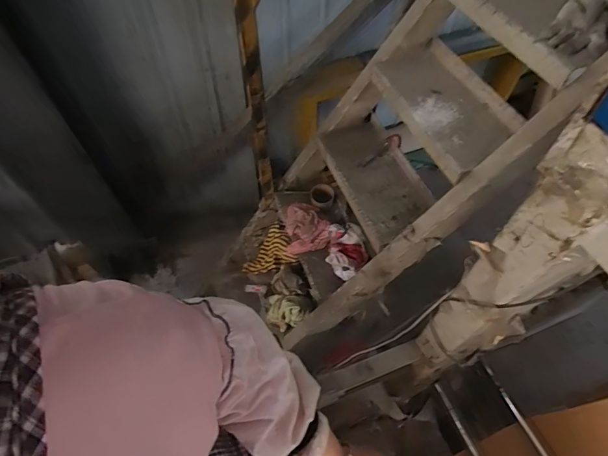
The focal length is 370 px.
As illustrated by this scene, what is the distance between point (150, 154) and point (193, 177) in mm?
701

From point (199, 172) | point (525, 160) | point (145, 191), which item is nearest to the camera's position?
point (525, 160)

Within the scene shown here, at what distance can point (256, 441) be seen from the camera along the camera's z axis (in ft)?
1.229

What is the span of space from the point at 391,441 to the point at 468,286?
105.5 centimetres

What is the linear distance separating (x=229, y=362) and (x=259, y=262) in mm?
1124

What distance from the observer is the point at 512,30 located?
782mm

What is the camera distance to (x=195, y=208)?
93.46 inches

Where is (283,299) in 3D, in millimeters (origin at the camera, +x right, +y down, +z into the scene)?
(-72, 252, 1310)

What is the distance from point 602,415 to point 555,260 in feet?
4.511

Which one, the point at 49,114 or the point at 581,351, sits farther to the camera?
the point at 581,351

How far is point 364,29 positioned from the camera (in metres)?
1.863

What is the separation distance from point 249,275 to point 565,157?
112.6 cm

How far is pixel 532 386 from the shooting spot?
169.1 centimetres

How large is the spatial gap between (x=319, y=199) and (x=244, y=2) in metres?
0.660

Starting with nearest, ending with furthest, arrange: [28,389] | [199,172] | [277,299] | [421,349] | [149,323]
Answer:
[28,389], [149,323], [421,349], [277,299], [199,172]

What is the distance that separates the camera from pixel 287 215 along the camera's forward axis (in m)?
1.291

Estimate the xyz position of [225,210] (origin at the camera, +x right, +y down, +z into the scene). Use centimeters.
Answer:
(-50.7, -11.6, 241.1)

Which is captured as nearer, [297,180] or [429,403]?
[297,180]

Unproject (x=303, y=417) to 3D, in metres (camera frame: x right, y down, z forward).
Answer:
(0.000, 0.202, 0.398)

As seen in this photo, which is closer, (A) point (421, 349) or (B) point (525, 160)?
(B) point (525, 160)

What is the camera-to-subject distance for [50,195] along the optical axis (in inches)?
65.29

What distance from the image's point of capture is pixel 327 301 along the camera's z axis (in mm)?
1140

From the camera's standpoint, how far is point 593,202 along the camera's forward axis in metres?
0.485
